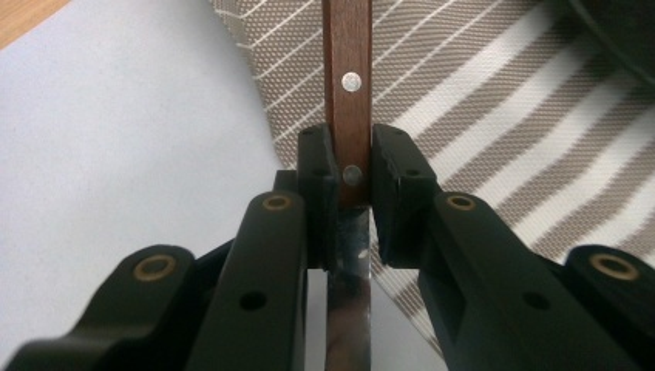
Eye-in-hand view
<question>Let me check the distance from the knife at column 346, row 85 to the spot at pixel column 62, row 99. (Unit: m) Roughly is fine. Just the number.</question>
<answer>0.12</answer>
<question>What's the depth of the knife at column 346, row 85 in this frame, in m? Roughly is fine. Just the number.</question>
<answer>0.10</answer>
<question>Depth estimate for the spot at pixel column 597, row 231, please. (Unit: m) Roughly is fine. Just the number.</question>
<answer>0.14</answer>
<question>i need the depth for the spot at pixel column 62, row 99
(Unit: m) Roughly is fine. Just the number.</question>
<answer>0.14</answer>
